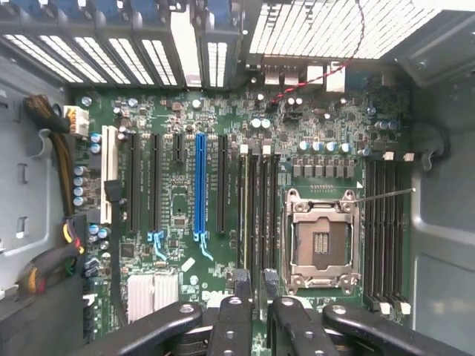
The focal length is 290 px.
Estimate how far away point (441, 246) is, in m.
0.252
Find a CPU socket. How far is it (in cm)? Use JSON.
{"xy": [320, 229], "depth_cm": 27.9}
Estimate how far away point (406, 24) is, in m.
0.191
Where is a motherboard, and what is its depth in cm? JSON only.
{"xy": [240, 179], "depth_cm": 27.5}
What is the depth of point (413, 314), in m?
0.284
